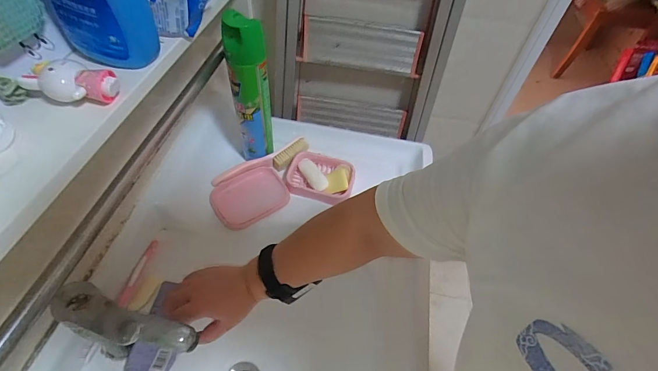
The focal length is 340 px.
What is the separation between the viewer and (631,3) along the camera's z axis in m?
1.76

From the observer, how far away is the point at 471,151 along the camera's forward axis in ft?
0.87

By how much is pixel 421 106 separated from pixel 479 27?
0.24m

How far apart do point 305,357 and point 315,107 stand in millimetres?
693

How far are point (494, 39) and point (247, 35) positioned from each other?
2.187 ft

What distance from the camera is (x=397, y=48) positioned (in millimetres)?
855

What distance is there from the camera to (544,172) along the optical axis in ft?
0.70

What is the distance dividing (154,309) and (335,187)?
1.128 feet

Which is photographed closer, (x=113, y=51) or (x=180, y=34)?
(x=113, y=51)

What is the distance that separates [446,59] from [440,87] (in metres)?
0.09

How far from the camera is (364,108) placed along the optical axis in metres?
1.04

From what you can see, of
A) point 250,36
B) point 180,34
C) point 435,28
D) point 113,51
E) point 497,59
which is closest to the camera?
point 113,51

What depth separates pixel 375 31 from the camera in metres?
0.85

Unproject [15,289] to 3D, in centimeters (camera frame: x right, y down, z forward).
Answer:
(-33.8, 11.2, 37.1)

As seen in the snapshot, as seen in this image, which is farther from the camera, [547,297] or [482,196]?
[482,196]

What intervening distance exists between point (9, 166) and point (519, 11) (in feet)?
3.14

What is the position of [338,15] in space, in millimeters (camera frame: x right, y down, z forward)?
(22, -410, 831)

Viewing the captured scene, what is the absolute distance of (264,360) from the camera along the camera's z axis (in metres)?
0.60

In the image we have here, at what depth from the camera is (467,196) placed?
262 millimetres

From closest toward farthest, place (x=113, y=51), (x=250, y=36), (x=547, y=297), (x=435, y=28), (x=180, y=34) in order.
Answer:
(x=547, y=297) → (x=113, y=51) → (x=180, y=34) → (x=250, y=36) → (x=435, y=28)

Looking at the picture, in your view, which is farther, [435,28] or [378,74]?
[378,74]

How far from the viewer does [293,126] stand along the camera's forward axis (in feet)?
2.36

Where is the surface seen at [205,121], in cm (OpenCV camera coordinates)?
(-24.0, -12.5, 67.0)
